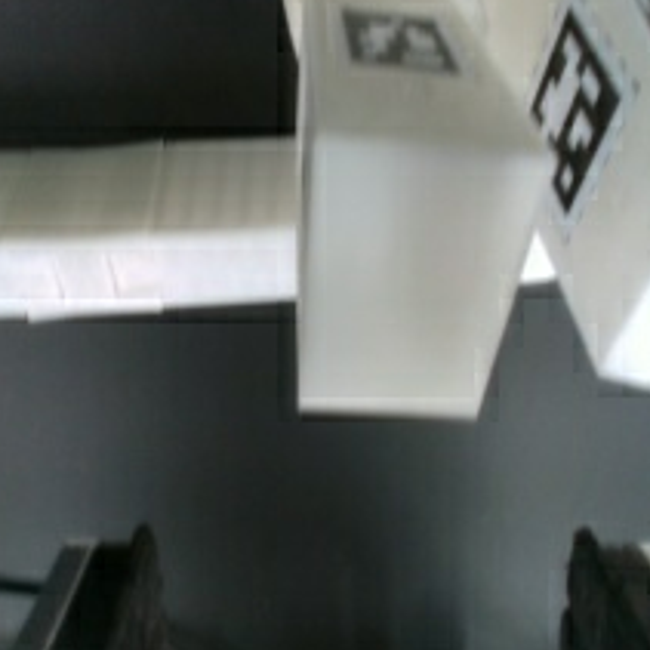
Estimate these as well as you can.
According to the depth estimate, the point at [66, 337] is 23 centimeters from the camera.
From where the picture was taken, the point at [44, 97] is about 18 centimeters away.
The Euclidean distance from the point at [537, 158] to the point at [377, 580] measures 30 centimeters.
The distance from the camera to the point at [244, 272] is 18 centimeters.
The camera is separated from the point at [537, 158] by 7 centimeters.
